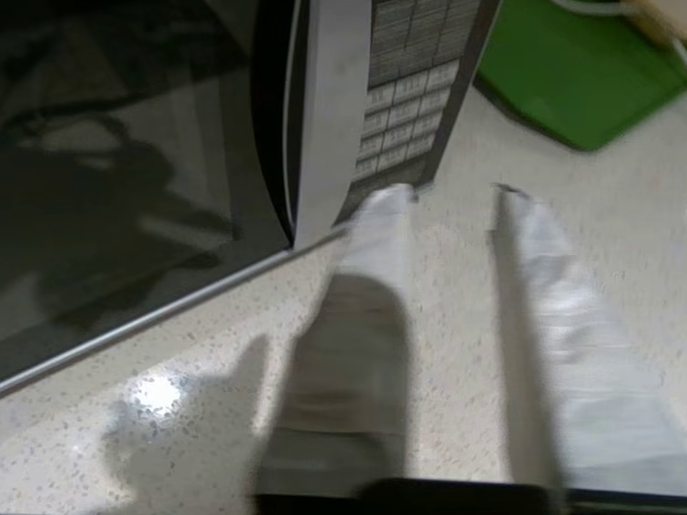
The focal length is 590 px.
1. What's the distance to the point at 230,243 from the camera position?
From where the picture was taken, the point at 230,243 is about 33.7cm away.
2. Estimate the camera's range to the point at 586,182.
Along the camera's viewing axis, the point at 586,182 is 51.6cm out.
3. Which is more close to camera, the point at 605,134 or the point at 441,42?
Comparing the point at 605,134 and the point at 441,42, the smaller distance from the camera belongs to the point at 441,42.
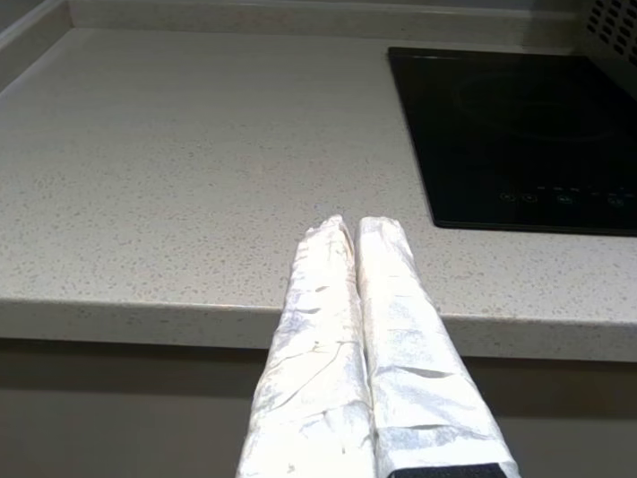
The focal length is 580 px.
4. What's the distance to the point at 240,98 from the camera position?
From where the picture was taken, the point at 240,98 is about 70.5cm away.
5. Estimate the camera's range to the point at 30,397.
Along the camera's viewing axis, the point at 30,397 is 51.0cm out.
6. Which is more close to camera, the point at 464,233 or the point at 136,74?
Comparing the point at 464,233 and the point at 136,74, the smaller distance from the camera belongs to the point at 464,233.
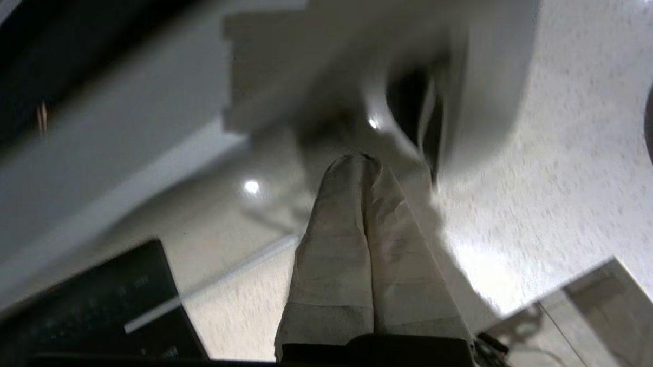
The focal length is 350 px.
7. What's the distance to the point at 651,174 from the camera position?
From where the picture was taken, the point at 651,174 is about 29.7cm away.
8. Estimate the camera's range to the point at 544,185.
Along the camera's viewing axis, the point at 544,185 is 31.5cm out.
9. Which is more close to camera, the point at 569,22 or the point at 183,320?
Comparing the point at 569,22 and the point at 183,320, the smaller distance from the camera belongs to the point at 569,22.
